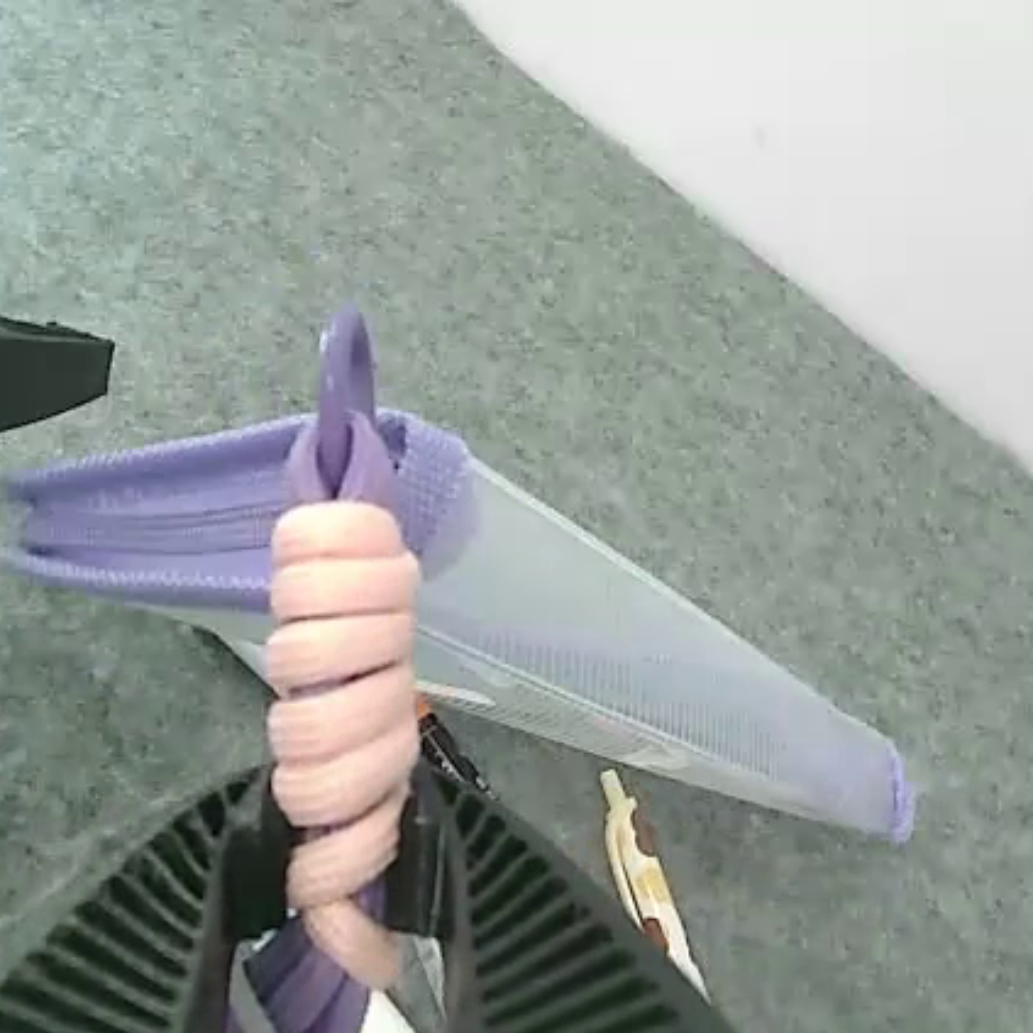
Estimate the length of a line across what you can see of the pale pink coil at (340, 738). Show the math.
True size: about 5.1 cm
Edge pixels: (338, 962), (344, 501)
Size in the image = sqrt((344 - 338)^2 + (962 - 501)^2) = 461 px
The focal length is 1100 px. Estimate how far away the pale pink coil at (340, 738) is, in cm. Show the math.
Depth = focal length * true size / size in the image = 1100 * 5.1 / 461 = 12.2 cm
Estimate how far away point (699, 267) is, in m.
0.470
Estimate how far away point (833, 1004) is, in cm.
33.0
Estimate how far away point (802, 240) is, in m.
0.473
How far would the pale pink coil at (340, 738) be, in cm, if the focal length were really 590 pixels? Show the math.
Depth = focal length * true size / size in the image = 590 * 5.1 / 461 = 6.5 cm
